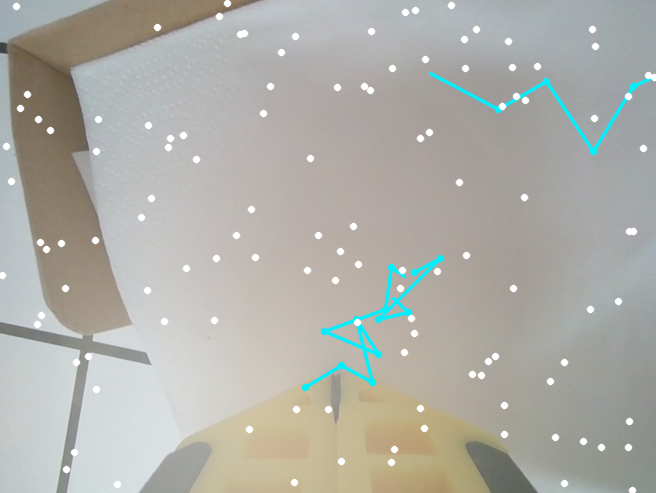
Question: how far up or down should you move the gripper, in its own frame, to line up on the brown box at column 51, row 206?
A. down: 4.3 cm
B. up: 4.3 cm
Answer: B

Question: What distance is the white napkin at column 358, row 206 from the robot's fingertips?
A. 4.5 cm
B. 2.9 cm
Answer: A

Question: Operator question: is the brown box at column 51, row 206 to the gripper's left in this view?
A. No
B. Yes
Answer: B

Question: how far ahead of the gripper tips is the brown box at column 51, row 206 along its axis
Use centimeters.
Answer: 1.1 cm

